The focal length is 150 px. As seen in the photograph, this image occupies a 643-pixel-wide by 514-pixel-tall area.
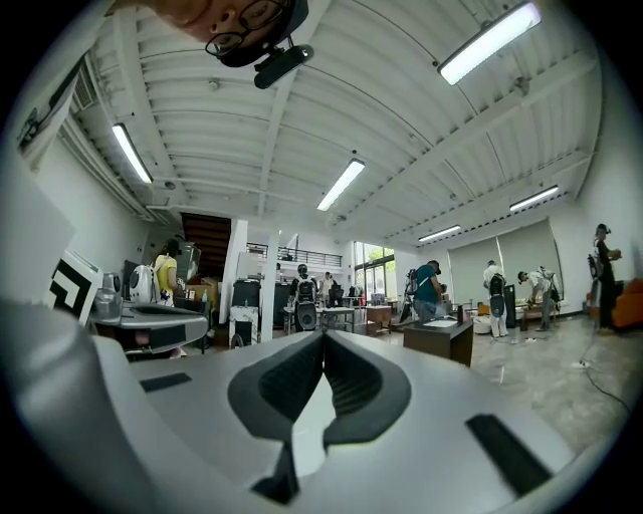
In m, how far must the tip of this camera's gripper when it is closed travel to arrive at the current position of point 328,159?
2.36

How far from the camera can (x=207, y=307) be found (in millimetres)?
2298

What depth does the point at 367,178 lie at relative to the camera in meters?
2.30

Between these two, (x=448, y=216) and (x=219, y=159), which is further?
(x=448, y=216)

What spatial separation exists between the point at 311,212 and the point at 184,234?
11.165 ft

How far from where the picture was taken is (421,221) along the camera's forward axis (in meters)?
3.57

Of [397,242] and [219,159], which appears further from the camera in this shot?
[397,242]

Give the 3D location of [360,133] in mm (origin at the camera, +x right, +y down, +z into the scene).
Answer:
(426, -1509, 1518)

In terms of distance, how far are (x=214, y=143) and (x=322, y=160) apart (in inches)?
60.71

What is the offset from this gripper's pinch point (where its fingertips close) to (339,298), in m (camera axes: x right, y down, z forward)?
(0.463, 1.315, 4.732)

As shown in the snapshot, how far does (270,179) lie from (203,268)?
3.36 metres

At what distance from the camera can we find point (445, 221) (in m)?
3.11

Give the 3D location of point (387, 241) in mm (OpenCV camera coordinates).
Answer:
(2015, -502, 4698)

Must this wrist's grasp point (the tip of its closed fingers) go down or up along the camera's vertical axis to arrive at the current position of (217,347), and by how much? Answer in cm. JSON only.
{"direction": "down", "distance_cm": 161.2}

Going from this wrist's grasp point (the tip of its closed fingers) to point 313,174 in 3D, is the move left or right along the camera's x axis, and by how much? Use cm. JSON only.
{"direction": "left", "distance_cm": 17.2}

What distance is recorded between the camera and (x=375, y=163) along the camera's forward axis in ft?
6.46

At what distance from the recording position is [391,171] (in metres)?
2.10

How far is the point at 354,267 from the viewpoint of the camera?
18.169 ft

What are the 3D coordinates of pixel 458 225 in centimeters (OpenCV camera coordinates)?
(318.8, -75.5, 289.5)

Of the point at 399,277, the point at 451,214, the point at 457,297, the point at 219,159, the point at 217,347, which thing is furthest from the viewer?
the point at 399,277

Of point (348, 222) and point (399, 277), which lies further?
point (399, 277)

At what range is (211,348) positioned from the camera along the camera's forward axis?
82.15 inches

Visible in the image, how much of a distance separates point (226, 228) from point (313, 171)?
2732mm

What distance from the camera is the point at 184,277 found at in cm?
245.4

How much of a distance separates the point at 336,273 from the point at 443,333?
4.62 meters

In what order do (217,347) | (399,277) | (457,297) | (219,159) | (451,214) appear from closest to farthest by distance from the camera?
(219,159) < (217,347) < (451,214) < (457,297) < (399,277)

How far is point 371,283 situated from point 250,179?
4.80 meters
